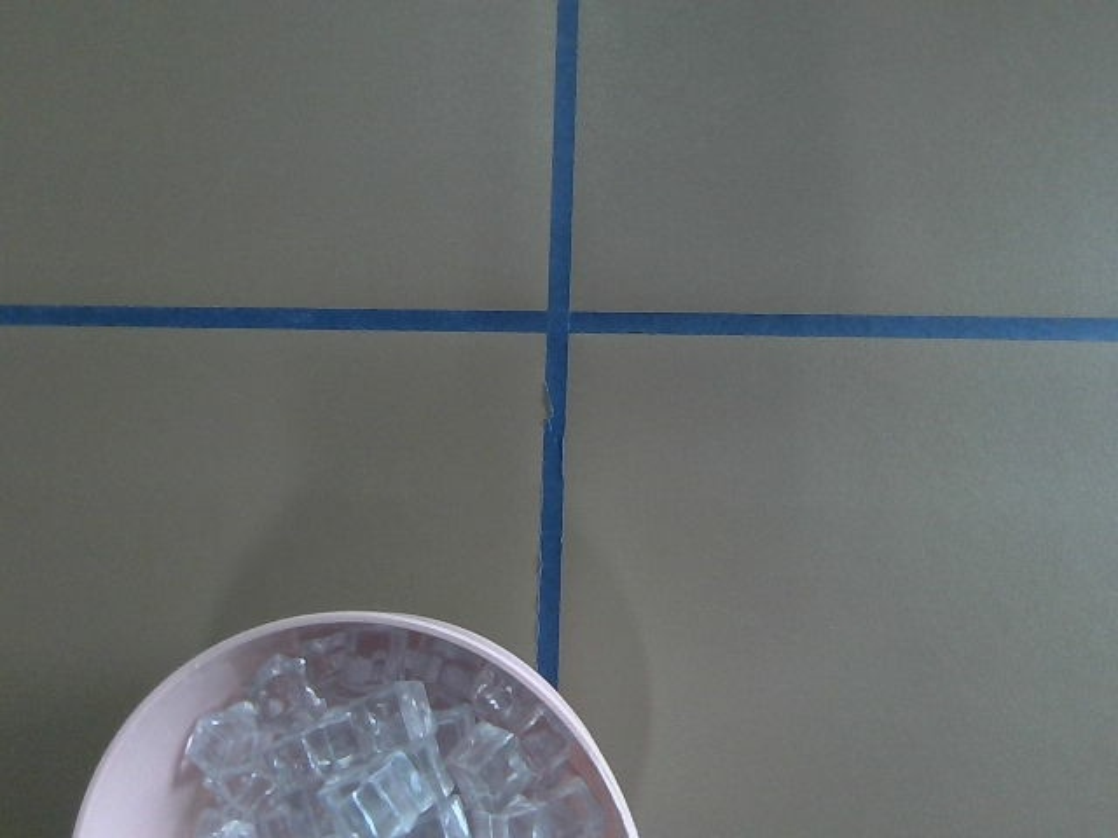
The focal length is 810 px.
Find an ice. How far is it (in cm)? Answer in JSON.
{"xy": [486, 763], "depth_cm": 30.9}
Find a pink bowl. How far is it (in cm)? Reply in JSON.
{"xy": [142, 795], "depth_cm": 30.5}
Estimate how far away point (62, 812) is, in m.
0.38
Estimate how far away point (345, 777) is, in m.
0.31
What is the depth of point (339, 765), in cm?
31.4
